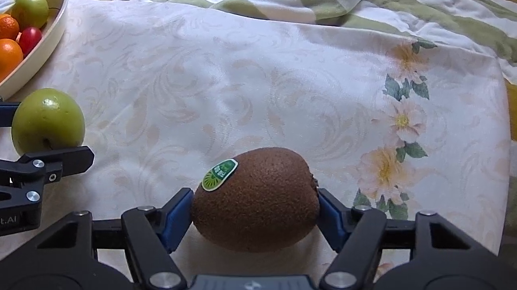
> Would you mind estimating how wide the brown kiwi is in cm? A rough figure will do. Return JSON.
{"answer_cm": 5}
> Is it the green apple at 49,120 or the brown kiwi that's farther from the camera? Return JSON.
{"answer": "green apple"}
